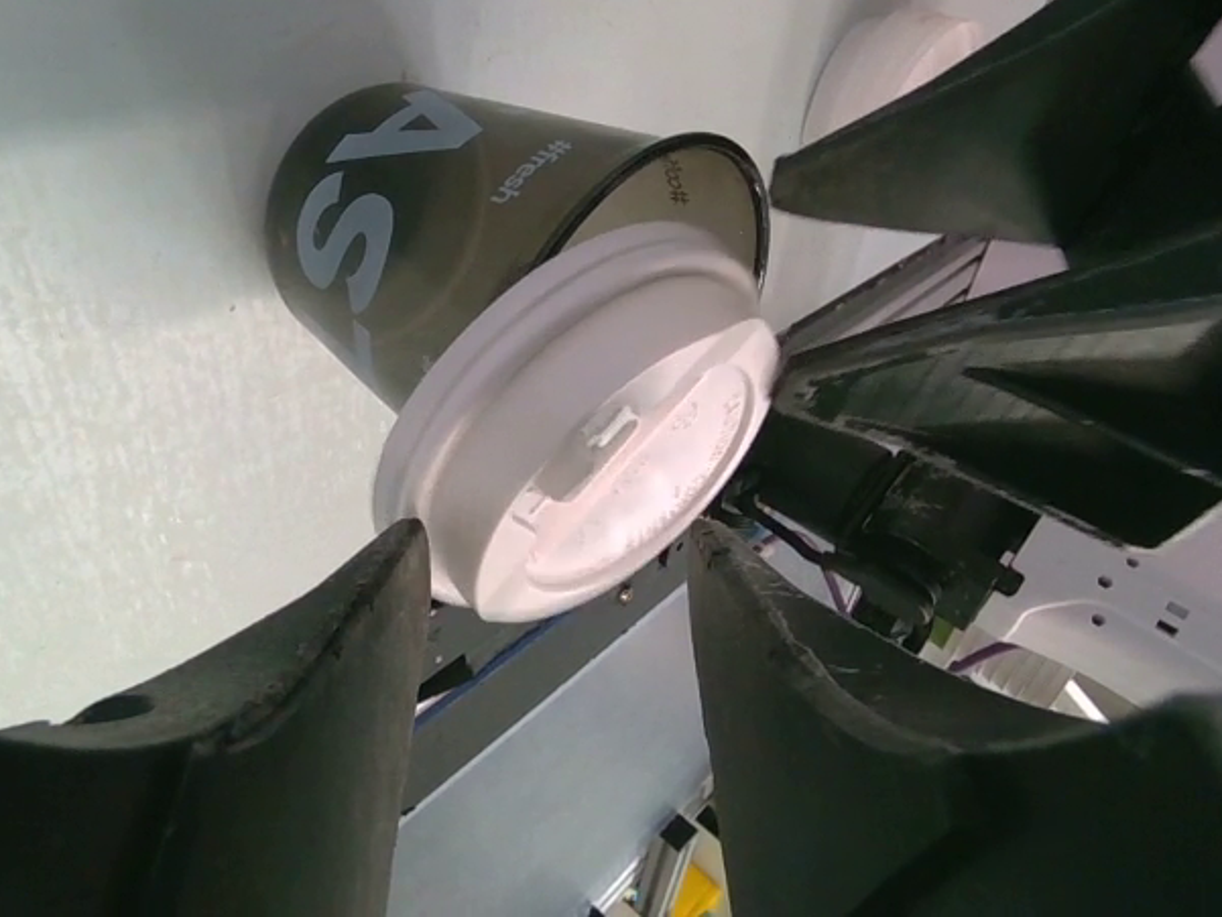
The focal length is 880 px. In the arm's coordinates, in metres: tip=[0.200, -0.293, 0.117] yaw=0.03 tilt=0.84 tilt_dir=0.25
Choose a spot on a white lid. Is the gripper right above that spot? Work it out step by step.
White lid: at (582, 417)
Where the gripper would land: (557, 536)
Offset right in the picture ≈ 0.003 m
Offset up in the picture ≈ 0.026 m
Picture right, in the arm's axes = (cos(yaw), sin(yaw)) = (cos(0.03), sin(0.03)) = (1.000, 0.030)
Picture up, in the arm's axes = (-sin(yaw), cos(yaw)) = (-0.030, 1.000)
Move = offset right * picture right + offset up * picture up = 0.003 * (1.000, 0.030) + 0.026 * (-0.030, 1.000) = (0.002, 0.026) m
Goal = tip + move = (0.200, -0.293) + (0.002, 0.026) = (0.202, -0.267) m
Distance to move = sqrt(0.002^2 + 0.026^2) = 0.026 m
Lined up (within 0.02 m)? 0.026 >= 0.02, so no
